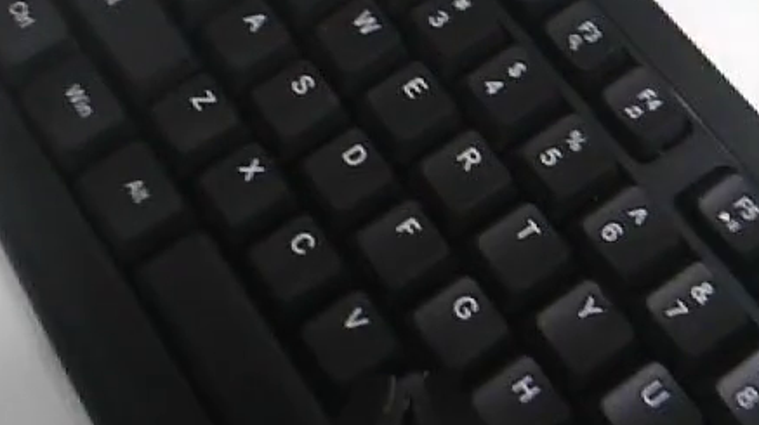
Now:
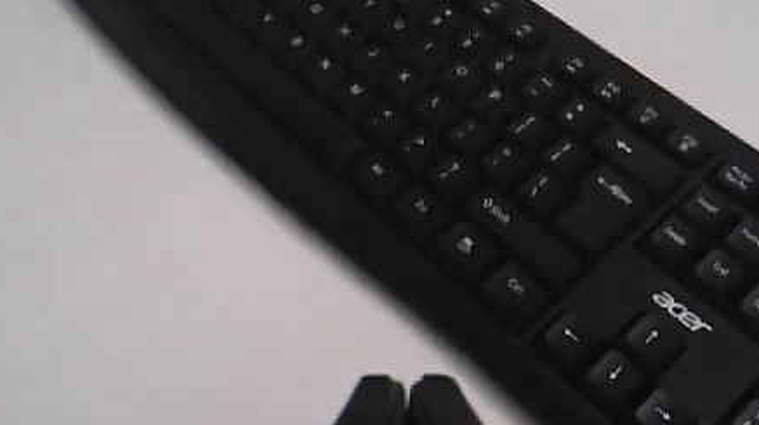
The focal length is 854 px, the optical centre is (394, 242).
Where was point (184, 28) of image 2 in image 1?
[165, 306]
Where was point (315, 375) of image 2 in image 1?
out of view
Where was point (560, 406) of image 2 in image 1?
out of view
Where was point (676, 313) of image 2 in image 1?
out of view
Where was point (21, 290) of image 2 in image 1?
out of view
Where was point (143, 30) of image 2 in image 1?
[80, 286]
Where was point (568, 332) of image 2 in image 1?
out of view
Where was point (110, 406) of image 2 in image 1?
out of view
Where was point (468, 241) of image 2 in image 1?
out of view
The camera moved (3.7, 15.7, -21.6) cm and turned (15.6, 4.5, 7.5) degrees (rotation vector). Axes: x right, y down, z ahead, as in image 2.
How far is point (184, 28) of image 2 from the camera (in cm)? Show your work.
Match in image 1: (165, 306)
Lens distortion: small
With the camera's turn undone = (165, 306) rotated by (-15.6, -4.5, -7.5) degrees = (101, 593)
Shift in y = 593 - 28 = 565 px
Pixels from centre = 593 - 242 = 351 px
Depth = (focal length * move down - pixels from centre * move ahead) / shift = (854 * 15.7 - 351 * (-21.6)) / 565 = (13407.8 - (-7581.6)) / 565 = 20989.4 / 565 = 37.1 cm
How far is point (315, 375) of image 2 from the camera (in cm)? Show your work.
Match in image 1: out of view, so can't triangulate
Depth ≈ 30.4 cm
